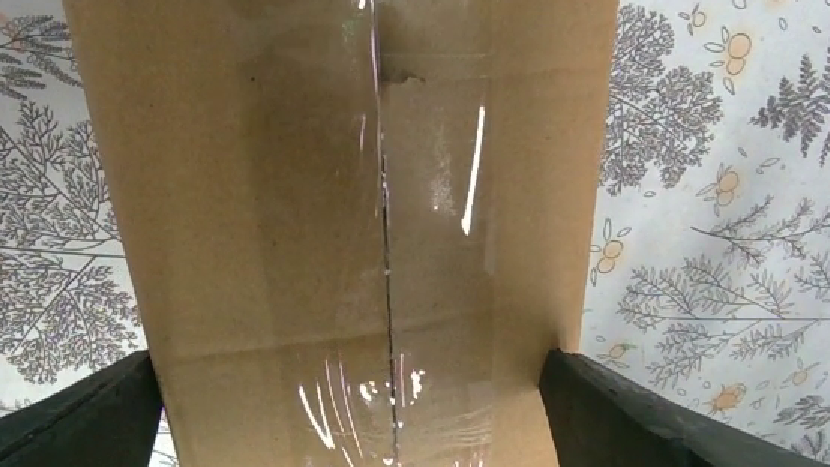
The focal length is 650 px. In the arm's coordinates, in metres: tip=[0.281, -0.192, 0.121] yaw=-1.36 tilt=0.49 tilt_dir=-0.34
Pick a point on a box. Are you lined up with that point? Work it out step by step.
Box: at (344, 68)
Going straight down, the gripper lands at: (362, 367)
Error right in the image ≈ -0.005 m
Error up in the image ≈ 0.068 m
Image right, in the arm's axes = (cos(yaw), sin(yaw)) = (cos(-1.36), sin(-1.36)) = (0.209, -0.978)
Image up, in the arm's axes = (-sin(yaw), cos(yaw)) = (0.978, 0.209)
Move = error right · image right + error up · image up = -0.005 · (0.209, -0.978) + 0.068 · (0.978, 0.209) = (0.065, 0.019) m
Target = tip + move = (0.281, -0.192) + (0.065, 0.019) = (0.346, -0.173) m
Length of the move = √(0.065² + 0.019²) = 0.068 m
Lined up (within 0.02 m)? 0.068 ≥ 0.02, so no
